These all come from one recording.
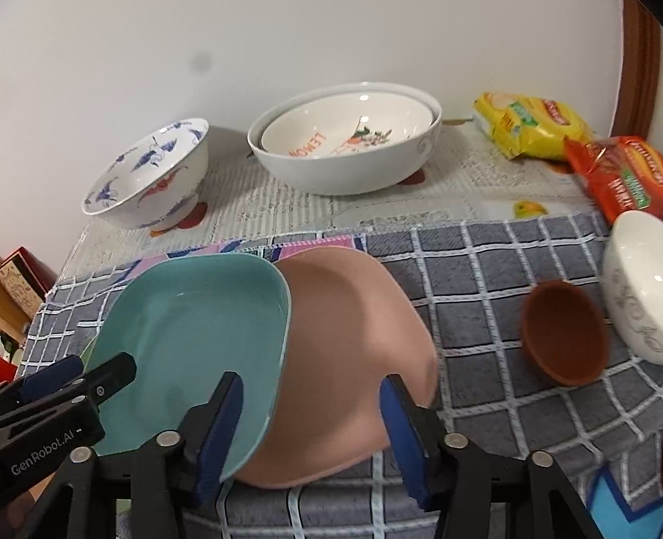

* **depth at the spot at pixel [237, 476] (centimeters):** 12.9
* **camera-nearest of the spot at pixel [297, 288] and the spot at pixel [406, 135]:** spot at pixel [297, 288]
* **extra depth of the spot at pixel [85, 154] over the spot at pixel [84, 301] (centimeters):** 8.4
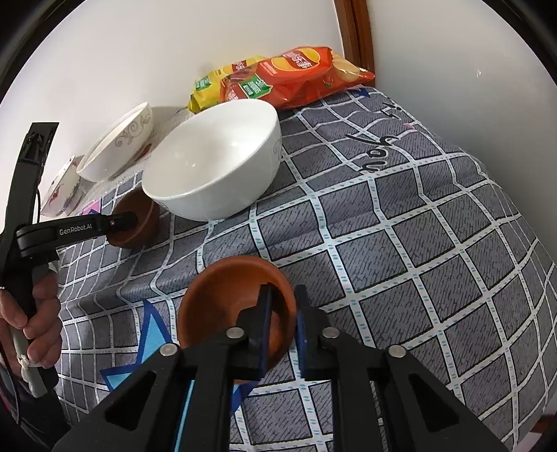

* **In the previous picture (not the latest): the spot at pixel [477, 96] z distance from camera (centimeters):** 36.0
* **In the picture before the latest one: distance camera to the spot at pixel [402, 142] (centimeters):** 22.3
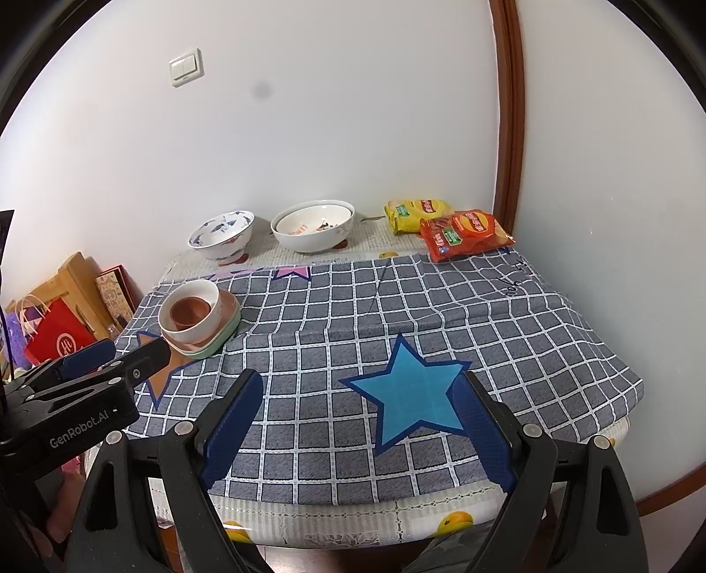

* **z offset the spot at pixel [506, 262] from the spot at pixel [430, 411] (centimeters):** 21.7
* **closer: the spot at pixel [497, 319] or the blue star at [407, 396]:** blue star at [407, 396]
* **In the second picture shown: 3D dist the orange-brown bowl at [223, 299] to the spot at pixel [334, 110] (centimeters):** 24.6
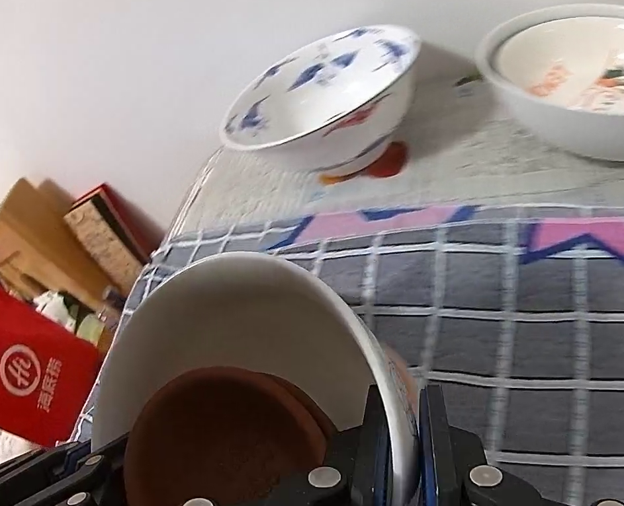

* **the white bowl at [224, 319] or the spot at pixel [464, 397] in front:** white bowl at [224, 319]
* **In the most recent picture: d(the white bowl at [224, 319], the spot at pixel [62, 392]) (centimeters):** 68.1
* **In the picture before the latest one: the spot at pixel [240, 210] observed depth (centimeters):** 67.1
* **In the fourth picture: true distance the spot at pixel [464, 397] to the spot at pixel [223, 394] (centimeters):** 13.0
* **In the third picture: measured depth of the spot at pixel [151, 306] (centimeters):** 51.1
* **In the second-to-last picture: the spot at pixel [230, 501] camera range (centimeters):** 22.7
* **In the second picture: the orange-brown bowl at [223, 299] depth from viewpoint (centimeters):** 12.0
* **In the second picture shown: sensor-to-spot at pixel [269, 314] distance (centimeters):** 9.1
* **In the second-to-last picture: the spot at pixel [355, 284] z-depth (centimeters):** 50.3
